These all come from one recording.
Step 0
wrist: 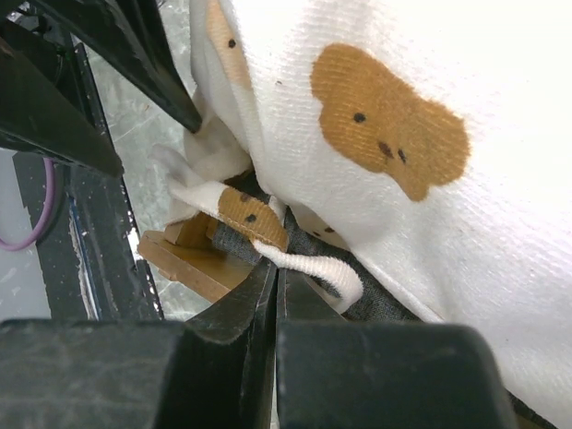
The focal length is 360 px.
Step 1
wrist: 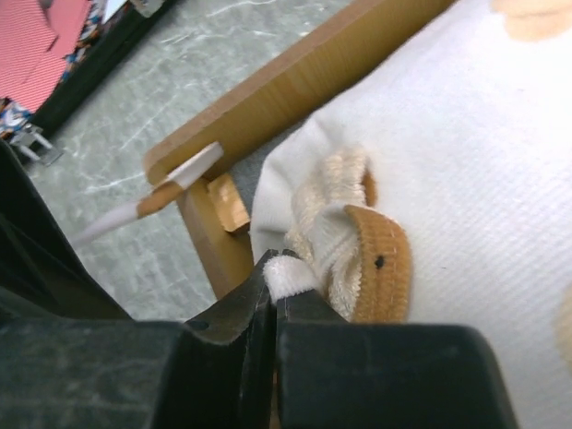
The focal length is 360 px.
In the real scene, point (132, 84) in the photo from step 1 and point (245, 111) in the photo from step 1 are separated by 241 millimetres, point to point.
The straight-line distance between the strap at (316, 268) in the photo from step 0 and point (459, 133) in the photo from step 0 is 67 millimetres.
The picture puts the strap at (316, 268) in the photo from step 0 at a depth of 116 millimetres.
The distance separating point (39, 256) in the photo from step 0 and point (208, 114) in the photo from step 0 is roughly 296 millimetres.
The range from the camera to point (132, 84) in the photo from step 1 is 358 millimetres.
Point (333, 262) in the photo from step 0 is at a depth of 119 millimetres.
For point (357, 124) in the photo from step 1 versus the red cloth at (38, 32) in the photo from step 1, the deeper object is the red cloth at (38, 32) in the photo from step 1.
